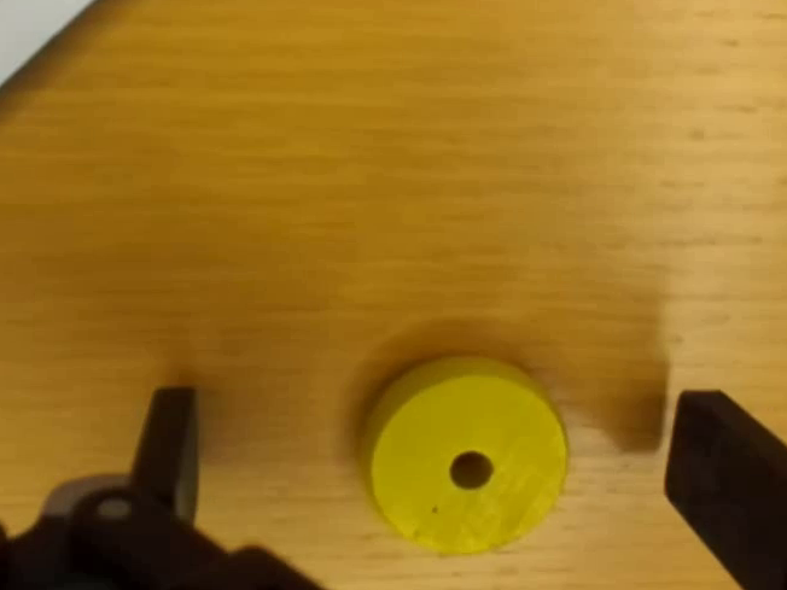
Q1. The small round yellow disc less wide than 6 cm?
A1. yes

Q2. Find the depth of the small round yellow disc. (Unit: cm)
A2. Maybe 15.6 cm.

